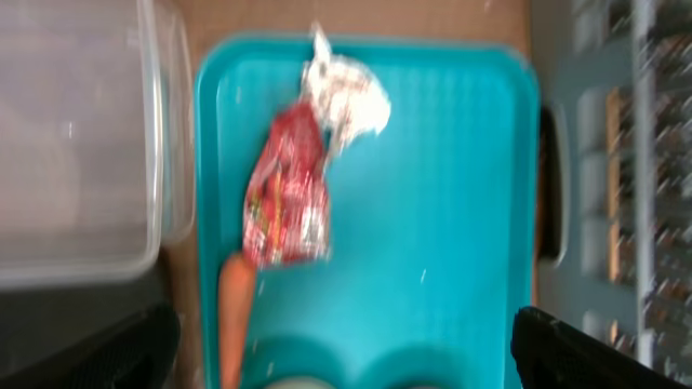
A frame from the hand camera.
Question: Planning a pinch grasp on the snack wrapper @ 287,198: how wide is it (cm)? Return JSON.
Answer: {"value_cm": 6.1}

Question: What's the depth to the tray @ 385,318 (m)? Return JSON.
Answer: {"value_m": 0.333}

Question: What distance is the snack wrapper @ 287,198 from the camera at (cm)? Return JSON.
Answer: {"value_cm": 28.9}

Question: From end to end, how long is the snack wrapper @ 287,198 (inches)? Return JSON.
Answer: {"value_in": 4.9}

